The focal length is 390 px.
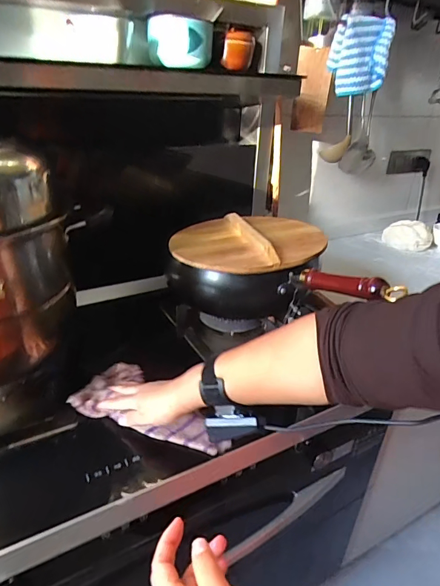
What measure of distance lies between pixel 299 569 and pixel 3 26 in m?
1.516

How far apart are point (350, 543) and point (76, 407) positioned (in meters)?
1.078

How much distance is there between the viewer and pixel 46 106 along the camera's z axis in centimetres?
101.0

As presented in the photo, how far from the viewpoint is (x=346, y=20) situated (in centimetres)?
79.2

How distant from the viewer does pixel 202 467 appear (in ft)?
1.748

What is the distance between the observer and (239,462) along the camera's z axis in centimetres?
55.4

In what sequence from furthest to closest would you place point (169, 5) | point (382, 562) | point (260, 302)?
point (382, 562) → point (169, 5) → point (260, 302)

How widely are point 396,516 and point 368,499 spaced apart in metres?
0.096

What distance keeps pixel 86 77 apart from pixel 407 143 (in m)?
1.192

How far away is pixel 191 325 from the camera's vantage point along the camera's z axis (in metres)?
0.784

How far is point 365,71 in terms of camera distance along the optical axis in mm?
827

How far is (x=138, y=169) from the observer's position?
3.770ft

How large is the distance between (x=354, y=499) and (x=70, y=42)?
4.848ft

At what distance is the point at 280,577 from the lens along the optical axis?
3.715 feet

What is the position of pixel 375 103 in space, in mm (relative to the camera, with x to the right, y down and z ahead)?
(472, -577, 1196)

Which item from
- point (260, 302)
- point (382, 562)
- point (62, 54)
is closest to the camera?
point (260, 302)

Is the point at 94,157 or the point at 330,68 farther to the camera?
the point at 94,157

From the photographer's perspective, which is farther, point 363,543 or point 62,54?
point 363,543

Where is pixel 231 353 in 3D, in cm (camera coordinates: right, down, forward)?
(1.3, 7.3, 47.4)

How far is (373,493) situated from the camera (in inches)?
51.71

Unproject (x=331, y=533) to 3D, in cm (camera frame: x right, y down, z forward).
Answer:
(35.2, 75.6, 123.9)

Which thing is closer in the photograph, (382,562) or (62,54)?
(62,54)

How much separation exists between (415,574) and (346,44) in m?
1.456
